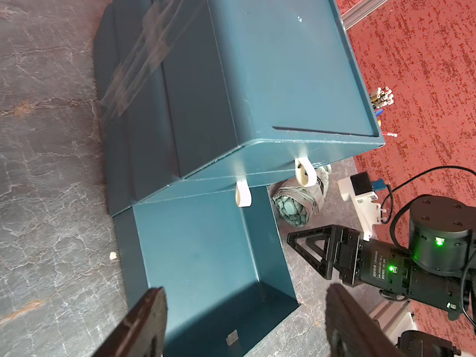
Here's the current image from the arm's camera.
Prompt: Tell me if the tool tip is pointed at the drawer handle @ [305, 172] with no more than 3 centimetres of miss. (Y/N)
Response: N

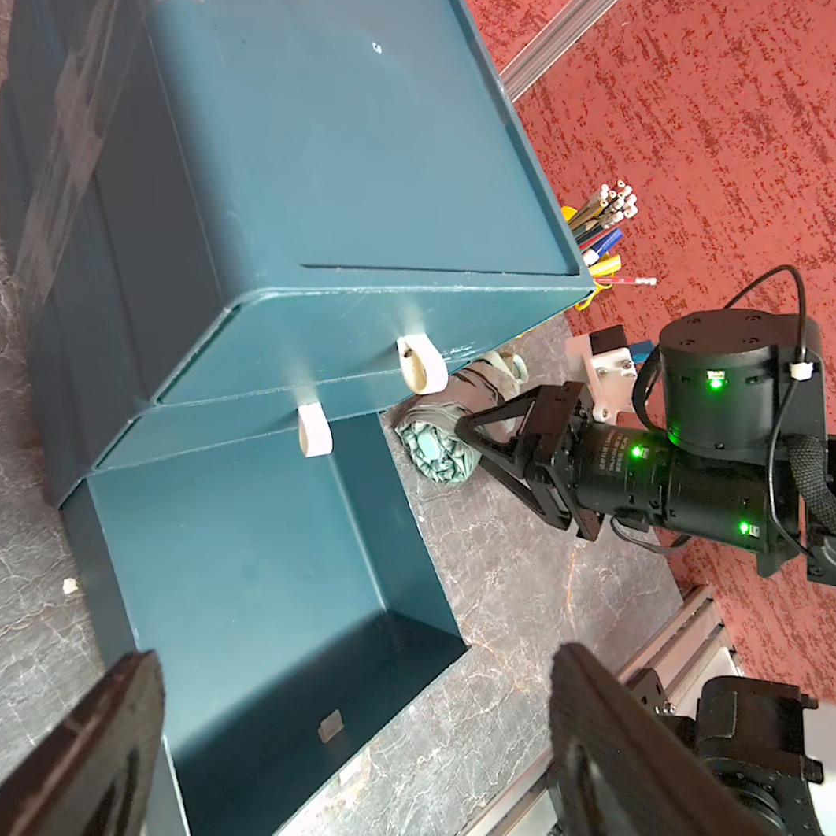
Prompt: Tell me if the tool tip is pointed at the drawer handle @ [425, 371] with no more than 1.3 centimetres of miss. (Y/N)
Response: N

